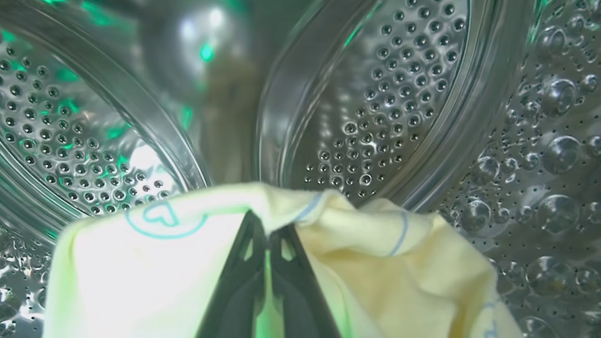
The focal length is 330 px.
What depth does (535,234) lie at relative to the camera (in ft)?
0.77

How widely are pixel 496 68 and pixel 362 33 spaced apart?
0.363 ft

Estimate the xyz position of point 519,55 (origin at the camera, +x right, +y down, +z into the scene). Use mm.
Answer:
(165, -86, 271)

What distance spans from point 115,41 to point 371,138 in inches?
9.66

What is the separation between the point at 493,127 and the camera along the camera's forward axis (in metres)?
0.29

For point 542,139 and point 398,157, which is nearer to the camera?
point 542,139

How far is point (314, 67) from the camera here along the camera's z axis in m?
0.30

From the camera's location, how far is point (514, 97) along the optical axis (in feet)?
0.90

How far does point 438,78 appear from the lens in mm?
312

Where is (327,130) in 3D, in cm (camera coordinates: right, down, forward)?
(2.4, -3.6, 32.8)

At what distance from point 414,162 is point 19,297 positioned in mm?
377

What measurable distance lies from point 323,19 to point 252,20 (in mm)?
59

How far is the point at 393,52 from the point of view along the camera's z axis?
11.91 inches

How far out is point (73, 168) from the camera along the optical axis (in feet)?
1.00

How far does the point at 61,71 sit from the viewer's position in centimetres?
26.7

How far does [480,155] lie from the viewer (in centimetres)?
29.3

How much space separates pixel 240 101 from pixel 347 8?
0.384 feet

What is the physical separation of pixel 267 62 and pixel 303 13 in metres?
0.05

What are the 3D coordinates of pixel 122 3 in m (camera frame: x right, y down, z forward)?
(-0.139, -0.131, 0.247)
